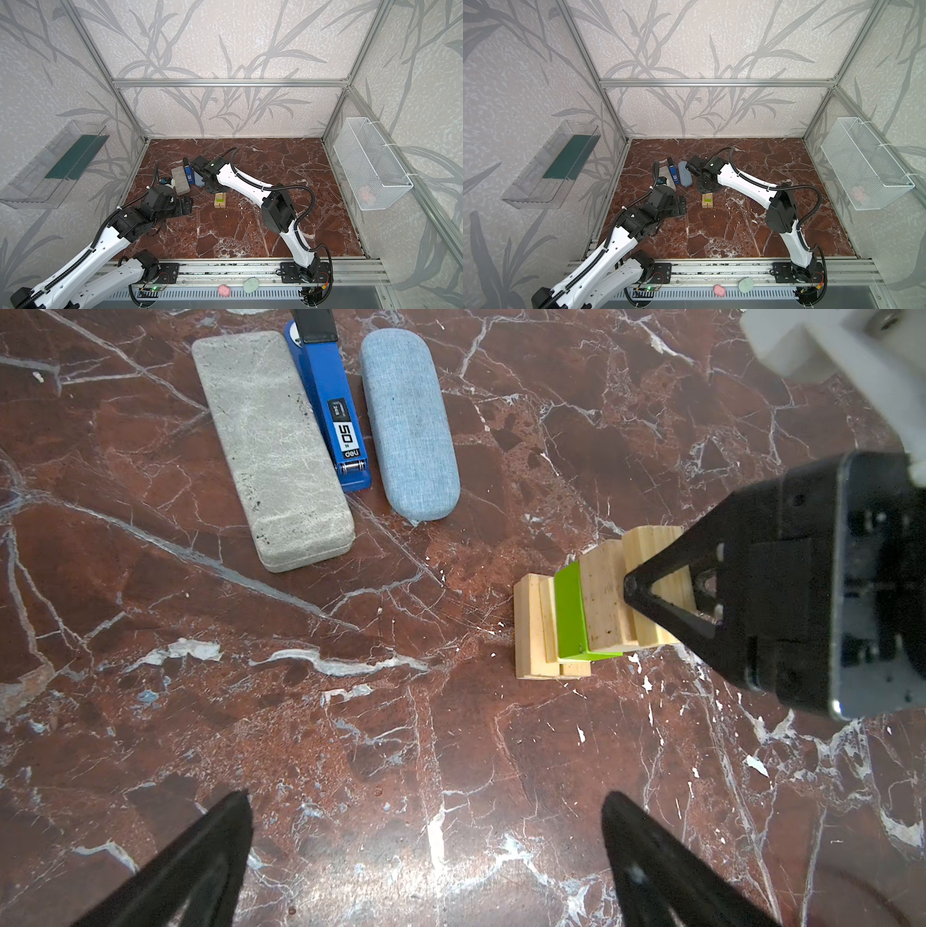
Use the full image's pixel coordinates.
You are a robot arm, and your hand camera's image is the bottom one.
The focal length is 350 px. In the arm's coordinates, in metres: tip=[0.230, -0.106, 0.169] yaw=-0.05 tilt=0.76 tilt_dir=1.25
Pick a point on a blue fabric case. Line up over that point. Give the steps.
Blue fabric case: at (408, 421)
Where the gripper would land: (369, 755)
Offset right in the image: about 0.017 m
Offset up in the image: about 0.230 m
Image right, in the arm's axes = (cos(yaw), sin(yaw)) = (cos(-0.05), sin(-0.05)) = (0.999, -0.050)
Image up, in the arm's axes = (-sin(yaw), cos(yaw)) = (0.050, 0.999)
Move = offset right * image right + offset up * image up = 0.017 * (0.999, -0.050) + 0.230 * (0.050, 0.999) = (0.028, 0.229) m
New position = tip + move = (0.230, -0.106) + (0.028, 0.229) = (0.258, 0.123) m
Length of the move = sqrt(0.028^2 + 0.229^2) = 0.231 m
Lined up to begin with (within 0.02 m)? 0.231 >= 0.02, so no
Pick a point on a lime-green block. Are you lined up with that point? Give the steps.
Lime-green block: at (571, 615)
Where the gripper would land: (369, 755)
Offset right in the image: about 0.129 m
Offset up in the image: about 0.088 m
Image right, in the arm's axes = (cos(yaw), sin(yaw)) = (cos(-0.05), sin(-0.05)) = (0.999, -0.050)
Image up, in the arm's axes = (-sin(yaw), cos(yaw)) = (0.050, 0.999)
Move = offset right * image right + offset up * image up = 0.129 * (0.999, -0.050) + 0.088 * (0.050, 0.999) = (0.133, 0.081) m
New position = tip + move = (0.230, -0.106) + (0.133, 0.081) = (0.363, -0.025) m
Length of the move = sqrt(0.133^2 + 0.081^2) = 0.156 m
Lined up (within 0.02 m)? 0.156 >= 0.02, so no
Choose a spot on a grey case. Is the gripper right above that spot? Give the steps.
Grey case: at (269, 448)
Where the gripper would land: (369, 755)
Offset right in the image: about -0.080 m
Offset up in the image: about 0.192 m
Image right, in the arm's axes = (cos(yaw), sin(yaw)) = (cos(-0.05), sin(-0.05)) = (0.999, -0.050)
Image up, in the arm's axes = (-sin(yaw), cos(yaw)) = (0.050, 0.999)
Move = offset right * image right + offset up * image up = -0.080 * (0.999, -0.050) + 0.192 * (0.050, 0.999) = (-0.070, 0.196) m
New position = tip + move = (0.230, -0.106) + (-0.070, 0.196) = (0.160, 0.090) m
Length of the move = sqrt((-0.070)^2 + 0.196^2) = 0.208 m
Lined up (within 0.02 m)? 0.208 >= 0.02, so no
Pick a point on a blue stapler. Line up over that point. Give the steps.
Blue stapler: at (330, 416)
Where the gripper would land: (369, 755)
Offset right in the image: about -0.040 m
Offset up in the image: about 0.220 m
Image right, in the arm's axes = (cos(yaw), sin(yaw)) = (cos(-0.05), sin(-0.05)) = (0.999, -0.050)
Image up, in the arm's axes = (-sin(yaw), cos(yaw)) = (0.050, 0.999)
Move = offset right * image right + offset up * image up = -0.040 * (0.999, -0.050) + 0.220 * (0.050, 0.999) = (-0.029, 0.222) m
New position = tip + move = (0.230, -0.106) + (-0.029, 0.222) = (0.201, 0.116) m
Length of the move = sqrt((-0.029)^2 + 0.222^2) = 0.224 m
Lined up to begin with (within 0.02 m)? 0.224 >= 0.02, so no
